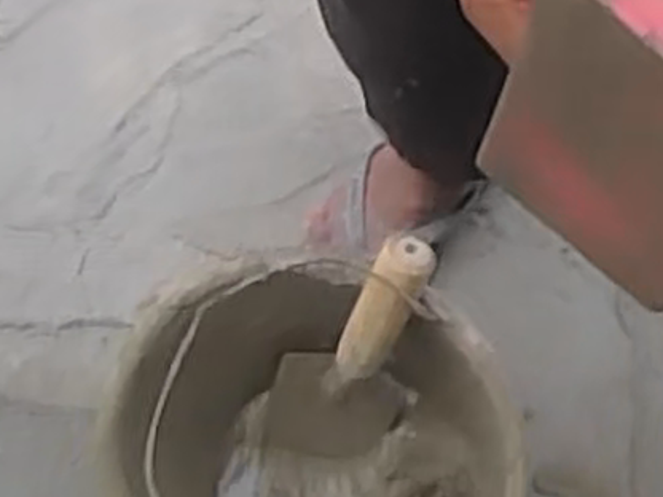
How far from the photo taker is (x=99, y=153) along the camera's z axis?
3.467 feet

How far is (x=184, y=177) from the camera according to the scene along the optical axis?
3.422 feet

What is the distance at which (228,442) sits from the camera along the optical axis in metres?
0.90

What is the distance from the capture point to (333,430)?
879 millimetres

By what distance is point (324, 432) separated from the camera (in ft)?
2.89

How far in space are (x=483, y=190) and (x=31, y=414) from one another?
0.41m

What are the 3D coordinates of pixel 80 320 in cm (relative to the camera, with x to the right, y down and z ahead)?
(-20.5, 6.2, 100.1)

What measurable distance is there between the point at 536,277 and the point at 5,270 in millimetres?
444

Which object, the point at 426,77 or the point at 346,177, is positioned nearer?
the point at 426,77

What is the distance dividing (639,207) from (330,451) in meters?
0.58

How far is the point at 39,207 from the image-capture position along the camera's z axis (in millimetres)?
1042

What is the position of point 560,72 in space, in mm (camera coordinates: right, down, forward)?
(58, -45, 298)

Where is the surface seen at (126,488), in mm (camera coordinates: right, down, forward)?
(-130, 155, 763)

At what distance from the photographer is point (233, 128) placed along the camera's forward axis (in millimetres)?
1055

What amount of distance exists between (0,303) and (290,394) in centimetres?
28.4

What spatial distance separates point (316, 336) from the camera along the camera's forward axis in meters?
0.86

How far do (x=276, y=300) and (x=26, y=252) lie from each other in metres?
0.29

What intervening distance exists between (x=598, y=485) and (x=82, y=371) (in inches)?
16.96

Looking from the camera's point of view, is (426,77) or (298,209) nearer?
(426,77)

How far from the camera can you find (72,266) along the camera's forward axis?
3.346 ft
